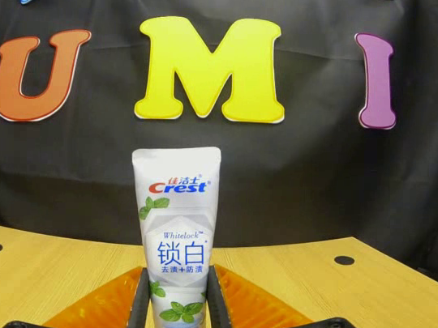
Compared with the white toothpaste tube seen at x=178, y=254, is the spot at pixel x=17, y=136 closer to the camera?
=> no
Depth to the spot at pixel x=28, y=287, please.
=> 28.8cm
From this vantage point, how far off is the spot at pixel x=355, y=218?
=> 63.6cm
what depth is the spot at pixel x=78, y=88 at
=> 52.8cm
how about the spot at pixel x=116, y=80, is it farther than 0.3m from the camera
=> yes
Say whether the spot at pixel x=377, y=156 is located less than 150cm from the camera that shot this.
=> yes
